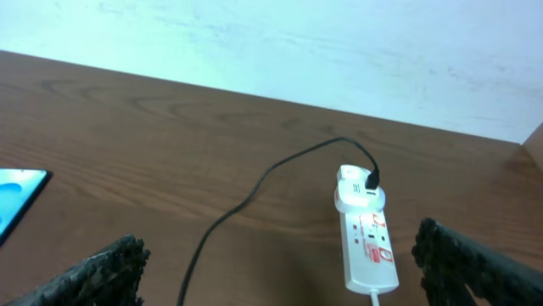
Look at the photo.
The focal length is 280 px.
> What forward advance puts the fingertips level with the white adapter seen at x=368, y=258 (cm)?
19.8 cm
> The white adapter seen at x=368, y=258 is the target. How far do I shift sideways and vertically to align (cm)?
Right by 12.9 cm and down by 20.5 cm
